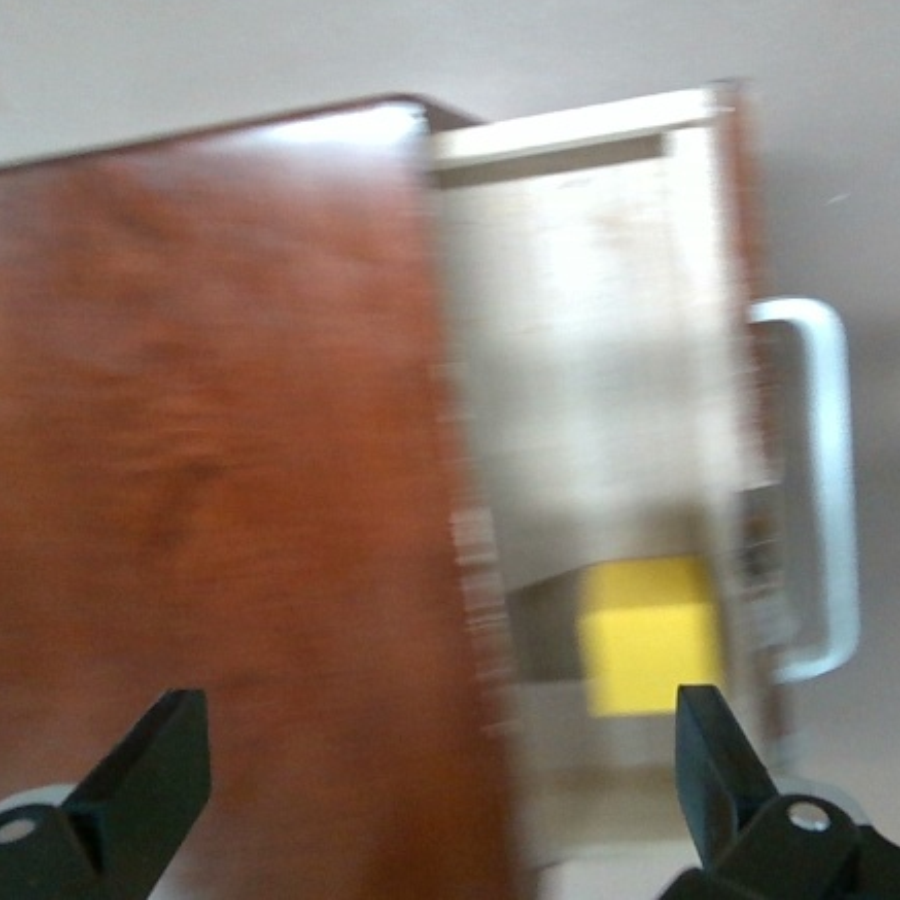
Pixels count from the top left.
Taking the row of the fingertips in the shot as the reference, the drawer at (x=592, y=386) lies above it.
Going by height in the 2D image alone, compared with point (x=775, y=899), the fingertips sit higher.
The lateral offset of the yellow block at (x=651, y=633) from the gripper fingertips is 0.069 m to the right.
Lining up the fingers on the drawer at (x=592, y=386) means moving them 0.050 m to the right and 0.059 m up.
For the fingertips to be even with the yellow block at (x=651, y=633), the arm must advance 0.131 m.
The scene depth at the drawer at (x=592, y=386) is 0.332 m.
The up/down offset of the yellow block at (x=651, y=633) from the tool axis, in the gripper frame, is 0.031 m down.
